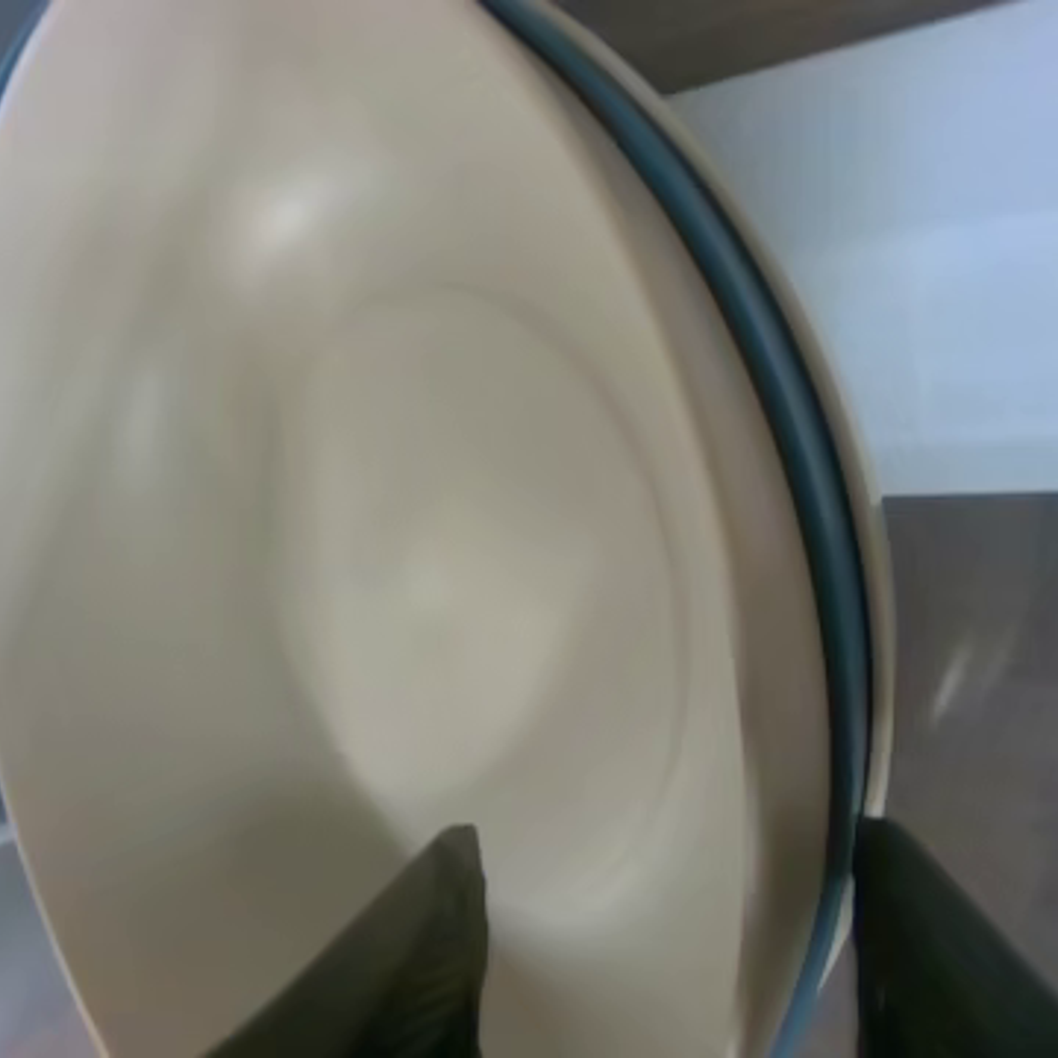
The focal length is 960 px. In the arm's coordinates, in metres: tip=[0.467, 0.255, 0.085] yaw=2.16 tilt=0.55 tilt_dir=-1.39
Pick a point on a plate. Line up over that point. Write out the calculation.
Plate: pixel (368, 501)
Spot straight below the gripper: (888, 629)
Error right in the image: about -0.103 m
Error up in the image: about 0.016 m
Image right, in the arm's axes = (cos(yaw), sin(yaw)) = (cos(2.16), sin(2.16)) = (-0.556, 0.831)
Image up, in the arm's axes = (-sin(yaw), cos(yaw)) = (-0.831, -0.556)
Move = error right * image right + error up * image up = -0.103 * (-0.556, 0.831) + 0.016 * (-0.831, -0.556) = (0.044, -0.094) m
New position = tip + move = (0.467, 0.255) + (0.044, -0.094) = (0.511, 0.161) m
Length of the move = sqrt(0.044^2 + (-0.094)^2) = 0.104 m
Lined up already (within 0.02 m)? 0.104 >= 0.02, so no
